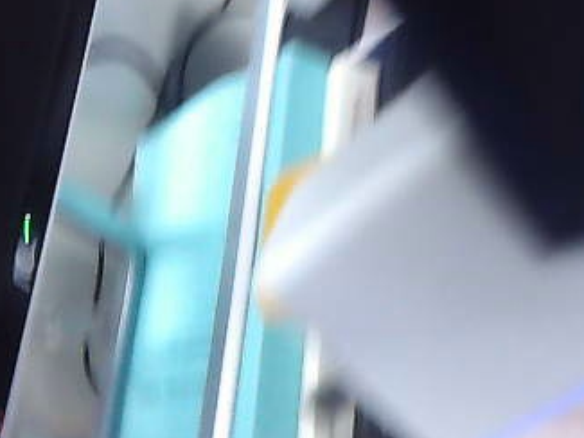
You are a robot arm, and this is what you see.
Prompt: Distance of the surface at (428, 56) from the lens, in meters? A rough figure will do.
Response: Around 0.08 m.

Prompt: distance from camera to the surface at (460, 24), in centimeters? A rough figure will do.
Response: It's about 8 cm away.

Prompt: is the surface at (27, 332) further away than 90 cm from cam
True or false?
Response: False.

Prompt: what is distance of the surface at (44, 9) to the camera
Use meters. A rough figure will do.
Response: The depth is 0.42 m.

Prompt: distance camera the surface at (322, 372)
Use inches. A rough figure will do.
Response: 15 in, roughly.

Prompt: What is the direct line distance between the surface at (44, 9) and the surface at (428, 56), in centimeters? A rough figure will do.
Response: I'd say 37 cm.

